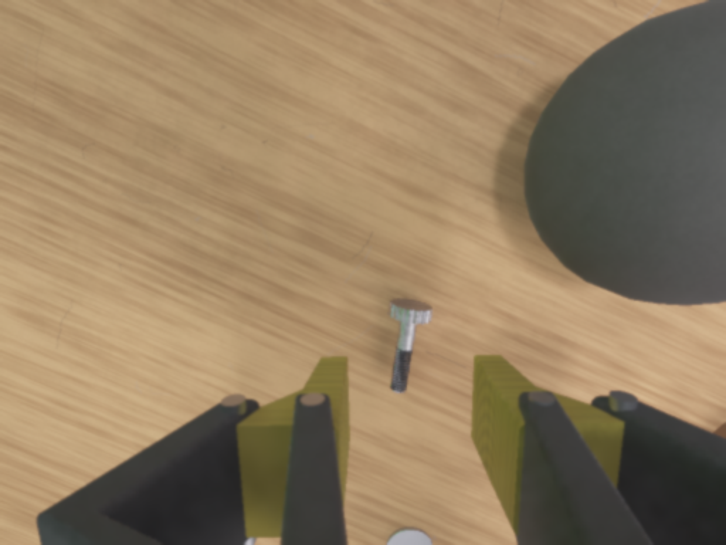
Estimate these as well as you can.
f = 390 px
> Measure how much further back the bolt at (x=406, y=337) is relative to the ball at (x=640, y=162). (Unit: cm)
The gap is 5.7 centimetres.
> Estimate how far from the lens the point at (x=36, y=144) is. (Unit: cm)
12.8 centimetres or so.
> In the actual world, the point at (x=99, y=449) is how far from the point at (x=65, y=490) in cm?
My estimate is 2.4 centimetres.
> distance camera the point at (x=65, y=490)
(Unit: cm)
Roughly 15.3 centimetres.
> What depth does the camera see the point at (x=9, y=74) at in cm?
Maybe 12.4 centimetres.
